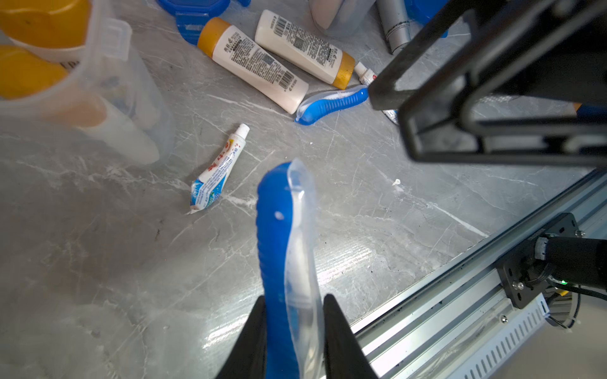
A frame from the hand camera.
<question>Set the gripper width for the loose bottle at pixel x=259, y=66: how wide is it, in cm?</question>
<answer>It's about 3.7 cm across.</answer>
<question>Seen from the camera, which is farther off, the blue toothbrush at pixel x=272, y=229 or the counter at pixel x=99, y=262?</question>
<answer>Probably the counter.</answer>
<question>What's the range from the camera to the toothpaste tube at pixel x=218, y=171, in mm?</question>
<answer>The toothpaste tube at pixel x=218, y=171 sits about 206 mm away.</answer>
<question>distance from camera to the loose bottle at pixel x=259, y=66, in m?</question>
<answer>Its depth is about 0.221 m.</answer>
